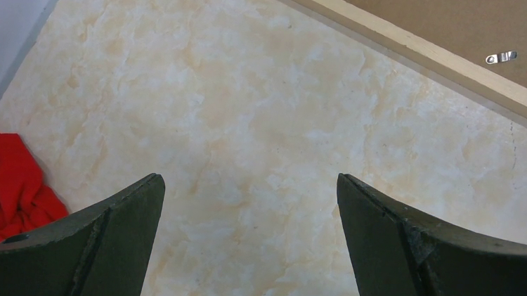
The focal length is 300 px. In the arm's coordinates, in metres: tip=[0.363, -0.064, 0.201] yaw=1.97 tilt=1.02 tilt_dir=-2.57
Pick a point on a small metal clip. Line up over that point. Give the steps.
Small metal clip: pixel (508, 55)
Where the gripper would land: (295, 183)
Offset right in the picture ≈ 0.206 m
Offset up in the picture ≈ 0.124 m
Picture right, in the arm's axes = (cos(yaw), sin(yaw)) = (cos(1.97), sin(1.97)) = (-0.389, 0.921)
Picture up, in the arm's axes = (-sin(yaw), cos(yaw)) = (-0.921, -0.389)
Move = offset right × picture right + offset up × picture up = 0.206 × (-0.389, 0.921) + 0.124 × (-0.921, -0.389) = (-0.194, 0.141) m
Target = tip + move = (0.363, -0.064) + (-0.194, 0.141) = (0.169, 0.077) m
Length of the move = √((-0.194)² + 0.141²) = 0.240 m
Lined up before the move (within 0.02 m)? 0.240 ≥ 0.02, so no
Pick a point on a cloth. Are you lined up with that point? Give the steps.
Cloth: pixel (3, 203)
Where the gripper would land: (295, 183)
Offset right in the picture ≈ -0.324 m
Offset up in the picture ≈ -0.026 m
Picture right, in the arm's axes = (cos(yaw), sin(yaw)) = (cos(1.97), sin(1.97)) = (-0.389, 0.921)
Picture up, in the arm's axes = (-sin(yaw), cos(yaw)) = (-0.921, -0.389)
Move = offset right × picture right + offset up × picture up = -0.324 × (-0.389, 0.921) + (-0.026) × (-0.921, -0.389) = (0.150, -0.288) m
Target = tip + move = (0.363, -0.064) + (0.150, -0.288) = (0.513, -0.352) m
Length of the move = √(0.150² + (-0.288)²) = 0.325 m
Lined up (within 0.02 m)? 0.325 ≥ 0.02, so no
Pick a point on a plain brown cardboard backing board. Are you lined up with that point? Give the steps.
Plain brown cardboard backing board: pixel (475, 13)
Where the gripper would land: (295, 183)
Offset right in the picture ≈ 0.181 m
Offset up in the picture ≈ 0.169 m
Picture right, in the arm's axes = (cos(yaw), sin(yaw)) = (cos(1.97), sin(1.97)) = (-0.389, 0.921)
Picture up, in the arm's axes = (-sin(yaw), cos(yaw)) = (-0.921, -0.389)
Move = offset right × picture right + offset up × picture up = 0.181 × (-0.389, 0.921) + 0.169 × (-0.921, -0.389) = (-0.226, 0.101) m
Target = tip + move = (0.363, -0.064) + (-0.226, 0.101) = (0.137, 0.037) m
Length of the move = √((-0.226)² + 0.101²) = 0.248 m
Lined up (within 0.02 m)? 0.248 ≥ 0.02, so no
